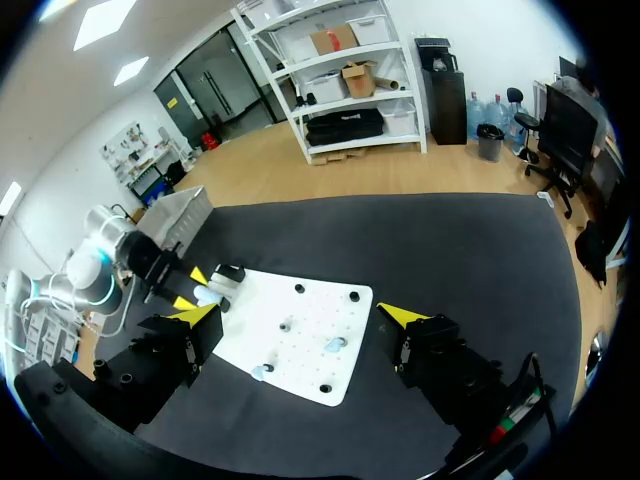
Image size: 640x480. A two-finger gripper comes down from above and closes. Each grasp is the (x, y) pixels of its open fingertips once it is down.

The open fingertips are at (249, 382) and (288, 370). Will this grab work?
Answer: Yes

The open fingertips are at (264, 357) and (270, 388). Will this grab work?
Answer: Yes

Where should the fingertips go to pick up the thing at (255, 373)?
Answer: [[261, 353], [274, 393]]

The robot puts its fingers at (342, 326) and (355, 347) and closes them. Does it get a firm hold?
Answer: No

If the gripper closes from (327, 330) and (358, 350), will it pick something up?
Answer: Yes

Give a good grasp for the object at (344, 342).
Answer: [[329, 334], [343, 357]]

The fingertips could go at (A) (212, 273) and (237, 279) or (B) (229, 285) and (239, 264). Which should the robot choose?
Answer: B

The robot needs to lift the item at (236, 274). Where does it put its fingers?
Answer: [[227, 284], [237, 265]]

